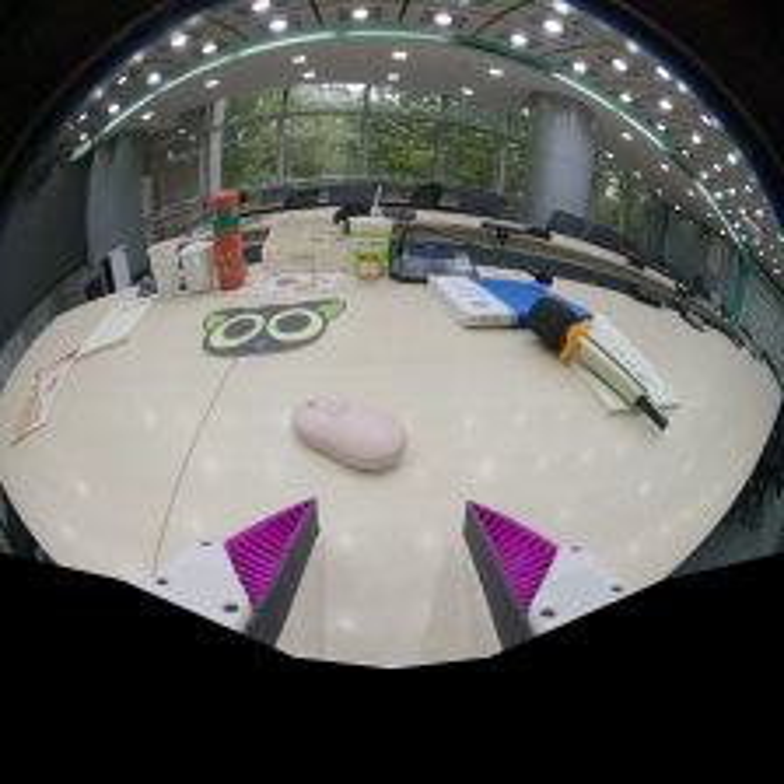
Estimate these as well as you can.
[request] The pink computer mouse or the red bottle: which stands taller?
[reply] The red bottle.
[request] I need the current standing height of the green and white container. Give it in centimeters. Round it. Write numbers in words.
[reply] Thirteen centimetres.
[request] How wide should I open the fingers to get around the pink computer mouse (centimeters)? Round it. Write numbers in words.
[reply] Five centimetres.
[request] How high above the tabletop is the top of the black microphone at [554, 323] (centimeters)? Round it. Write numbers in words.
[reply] Seven centimetres.
